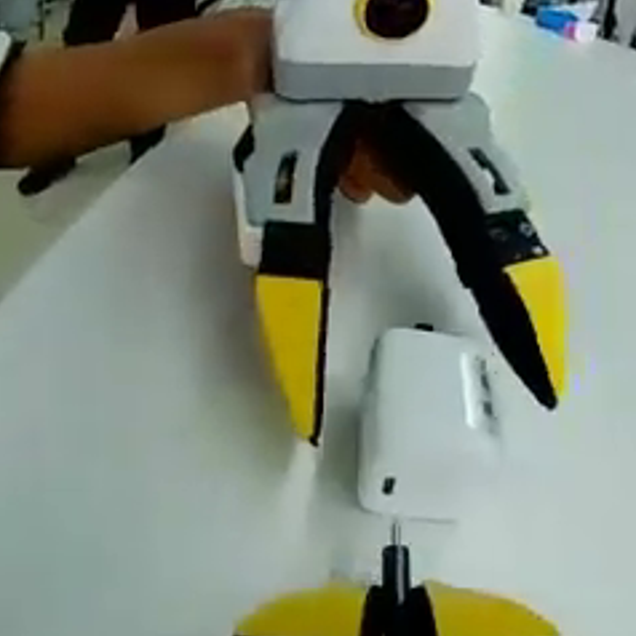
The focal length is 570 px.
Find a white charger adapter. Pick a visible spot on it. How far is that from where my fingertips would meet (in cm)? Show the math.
Where the fingertips would meet: pixel (443, 572), depth ≈ 12.8 cm
White charger adapter: pixel (428, 412), depth ≈ 14.7 cm
Ahead = object depth − fingertip depth = 14.7 − 12.8 = 1.9 cm
Right of the fingertips ≈ -0.3 cm
Down from the fingertips ≈ -3.7 cm
Distance = √(ahead² + right² + down²) = √(1.9² + (-0.3)² + (-3.7)²) = 4.2 cm
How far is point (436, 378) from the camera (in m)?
0.16
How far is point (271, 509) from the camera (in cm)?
15.8
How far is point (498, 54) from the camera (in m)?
0.79
